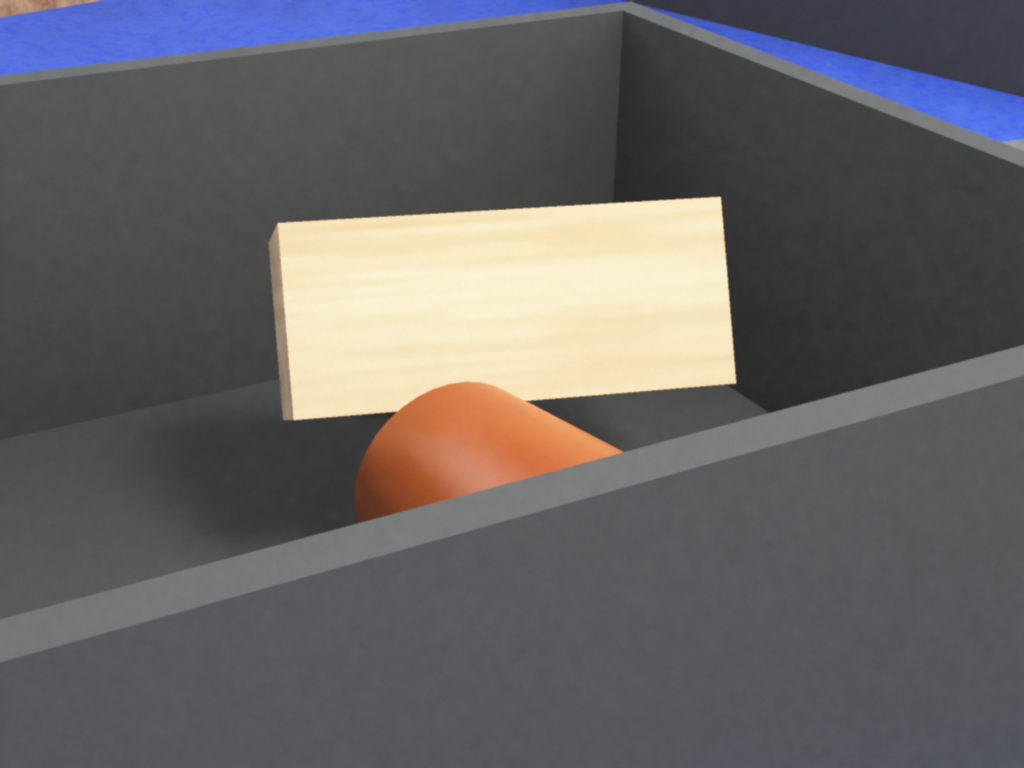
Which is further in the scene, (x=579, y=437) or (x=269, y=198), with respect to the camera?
(x=269, y=198)

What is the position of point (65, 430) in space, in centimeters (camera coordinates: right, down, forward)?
(-14.8, 1.5, 54.3)

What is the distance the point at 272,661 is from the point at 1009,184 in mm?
276

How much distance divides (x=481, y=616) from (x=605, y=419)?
286mm

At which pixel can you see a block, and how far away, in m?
(500, 304), 0.441 m

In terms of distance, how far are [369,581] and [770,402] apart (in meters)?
0.324

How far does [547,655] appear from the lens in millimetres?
288

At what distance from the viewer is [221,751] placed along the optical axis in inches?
10.22

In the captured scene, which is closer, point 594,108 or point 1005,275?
point 1005,275

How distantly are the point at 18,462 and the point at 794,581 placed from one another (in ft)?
0.974

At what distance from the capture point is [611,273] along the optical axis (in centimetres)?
44.7

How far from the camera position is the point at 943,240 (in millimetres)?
475

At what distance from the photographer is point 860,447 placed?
309 millimetres

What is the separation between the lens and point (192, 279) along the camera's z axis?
548 mm

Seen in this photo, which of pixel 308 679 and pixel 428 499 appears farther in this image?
pixel 428 499

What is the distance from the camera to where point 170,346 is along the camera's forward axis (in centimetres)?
55.4

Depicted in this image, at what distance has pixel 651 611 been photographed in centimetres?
29.7

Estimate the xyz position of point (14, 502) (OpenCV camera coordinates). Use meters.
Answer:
(-0.152, 0.036, 0.500)
